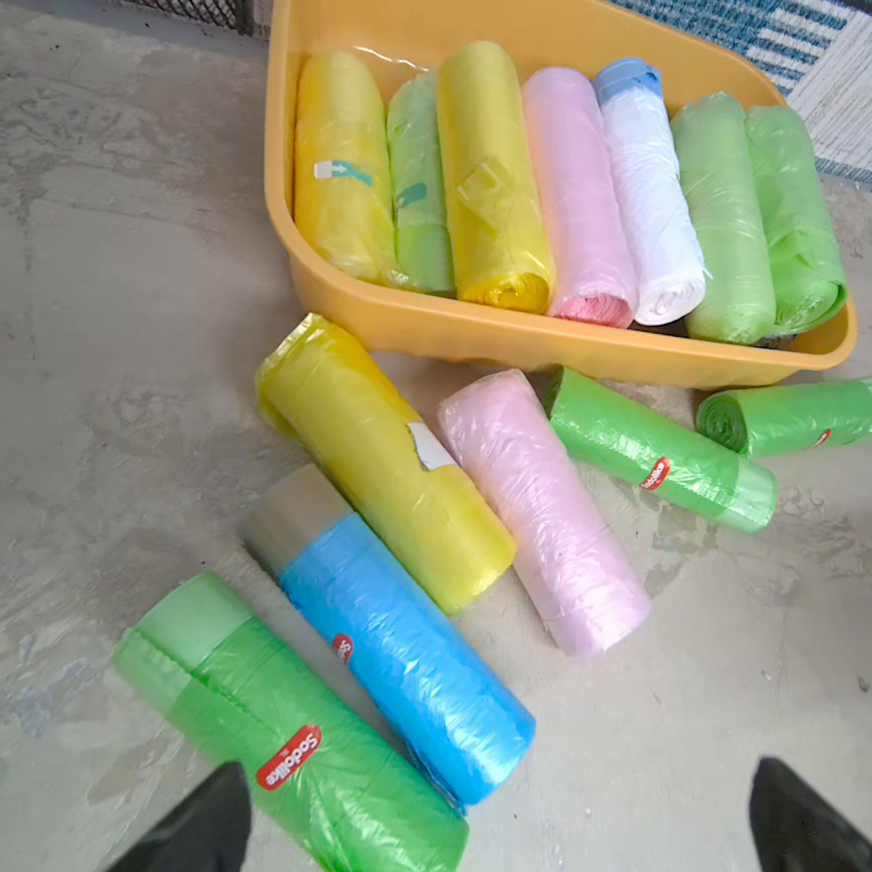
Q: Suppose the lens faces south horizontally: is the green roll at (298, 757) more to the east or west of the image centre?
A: East
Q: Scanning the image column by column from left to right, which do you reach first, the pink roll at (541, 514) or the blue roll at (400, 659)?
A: The blue roll
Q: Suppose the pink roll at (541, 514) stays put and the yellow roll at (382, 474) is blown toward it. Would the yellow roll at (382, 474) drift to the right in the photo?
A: Yes
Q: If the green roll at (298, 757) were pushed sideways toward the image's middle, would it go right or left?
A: Right
